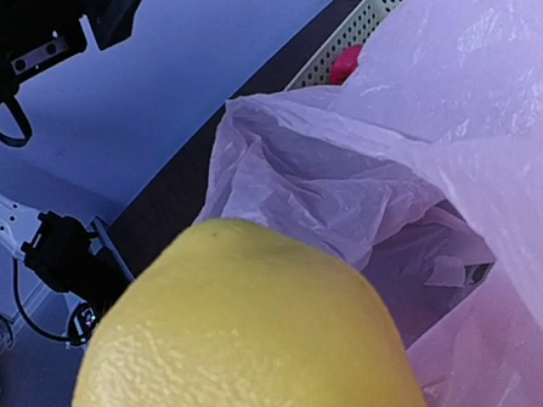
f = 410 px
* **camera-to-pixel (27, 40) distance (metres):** 0.18
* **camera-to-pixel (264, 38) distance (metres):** 0.82
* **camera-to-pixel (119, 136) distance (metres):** 0.71
